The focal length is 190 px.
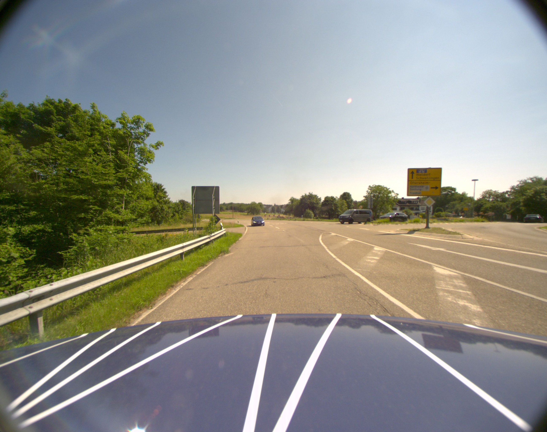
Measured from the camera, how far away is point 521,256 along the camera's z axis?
6176 millimetres

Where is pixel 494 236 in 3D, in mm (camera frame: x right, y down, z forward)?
(12132, 1035, 10597)

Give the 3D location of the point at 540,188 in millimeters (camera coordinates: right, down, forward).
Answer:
(62741, -6887, 45298)

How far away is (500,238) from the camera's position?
9.88 metres

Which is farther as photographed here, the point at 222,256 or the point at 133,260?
the point at 222,256

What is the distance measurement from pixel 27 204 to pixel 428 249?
1617 cm

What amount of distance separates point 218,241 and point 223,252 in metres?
3.51

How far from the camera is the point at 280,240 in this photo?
12838mm

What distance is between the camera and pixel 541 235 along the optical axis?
11.5m

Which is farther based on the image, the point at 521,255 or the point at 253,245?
the point at 253,245

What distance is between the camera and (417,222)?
23.3 meters

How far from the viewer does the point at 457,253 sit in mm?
7058

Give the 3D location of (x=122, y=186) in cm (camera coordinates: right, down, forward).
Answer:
(-890, -182, 1128)

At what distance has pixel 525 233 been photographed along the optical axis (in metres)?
12.7

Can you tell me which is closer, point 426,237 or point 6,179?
point 6,179

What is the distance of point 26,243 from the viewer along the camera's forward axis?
26.0ft

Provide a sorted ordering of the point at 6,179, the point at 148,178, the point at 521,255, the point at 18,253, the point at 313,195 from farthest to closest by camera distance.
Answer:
the point at 313,195 → the point at 148,178 → the point at 6,179 → the point at 18,253 → the point at 521,255

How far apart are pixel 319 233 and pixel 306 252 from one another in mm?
7440

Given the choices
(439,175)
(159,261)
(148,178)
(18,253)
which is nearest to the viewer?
(159,261)

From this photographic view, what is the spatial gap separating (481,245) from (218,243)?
1213cm

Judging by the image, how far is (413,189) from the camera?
13.7 metres

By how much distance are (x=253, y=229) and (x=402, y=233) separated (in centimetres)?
1521

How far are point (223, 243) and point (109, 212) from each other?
585 centimetres
